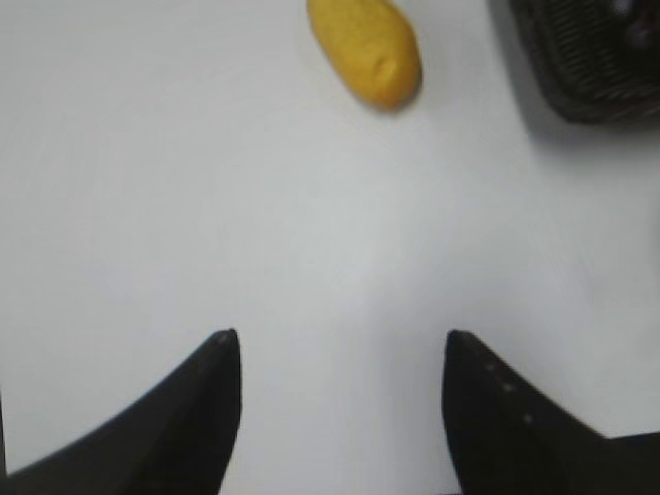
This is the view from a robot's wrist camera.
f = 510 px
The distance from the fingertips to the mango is 26.2 cm.
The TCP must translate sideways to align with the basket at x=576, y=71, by 14.3 cm to the right.
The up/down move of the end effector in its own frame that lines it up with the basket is 5.2 cm up.
